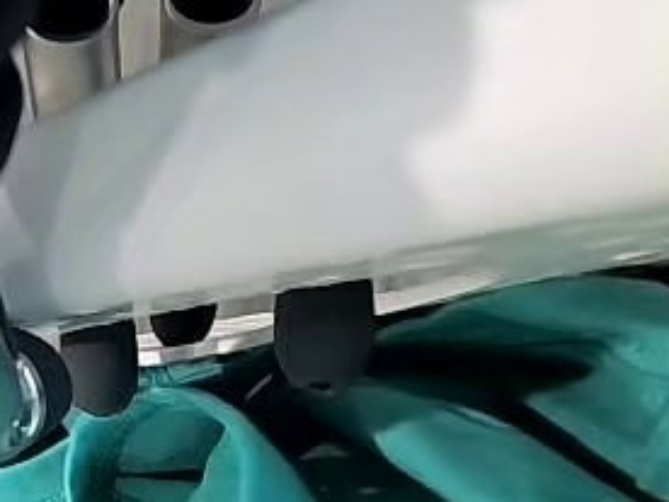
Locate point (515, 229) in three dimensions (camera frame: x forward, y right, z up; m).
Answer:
(0.080, 0.016, 0.002)

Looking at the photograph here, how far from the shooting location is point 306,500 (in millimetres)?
119

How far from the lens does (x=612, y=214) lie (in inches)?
3.09

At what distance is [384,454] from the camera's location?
14.0 centimetres

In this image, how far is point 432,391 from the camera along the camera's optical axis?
0.147 m

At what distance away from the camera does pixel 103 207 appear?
0.084 m

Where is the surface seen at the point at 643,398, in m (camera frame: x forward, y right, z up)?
(0.141, 0.049, -0.025)

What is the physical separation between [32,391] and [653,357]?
0.328 ft

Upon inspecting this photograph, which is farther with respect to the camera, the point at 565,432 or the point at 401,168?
the point at 565,432

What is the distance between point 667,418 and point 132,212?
0.098 meters

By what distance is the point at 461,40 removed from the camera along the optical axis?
6.9 cm

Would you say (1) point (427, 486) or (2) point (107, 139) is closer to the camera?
(2) point (107, 139)

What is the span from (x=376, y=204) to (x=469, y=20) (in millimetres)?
17

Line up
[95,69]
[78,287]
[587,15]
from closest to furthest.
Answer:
[587,15], [78,287], [95,69]

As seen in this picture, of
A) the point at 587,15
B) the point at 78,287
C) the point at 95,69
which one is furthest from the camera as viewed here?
the point at 95,69

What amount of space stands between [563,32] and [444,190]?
0.050 ft

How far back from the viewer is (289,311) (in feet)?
0.366

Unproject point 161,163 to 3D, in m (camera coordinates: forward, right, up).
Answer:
(0.080, -0.018, 0.009)

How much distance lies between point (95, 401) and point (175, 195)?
5.9cm

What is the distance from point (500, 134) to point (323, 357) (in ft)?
0.167

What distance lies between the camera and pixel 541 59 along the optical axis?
68 mm

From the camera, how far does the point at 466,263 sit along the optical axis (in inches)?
3.97

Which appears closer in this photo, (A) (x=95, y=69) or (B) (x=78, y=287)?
(B) (x=78, y=287)
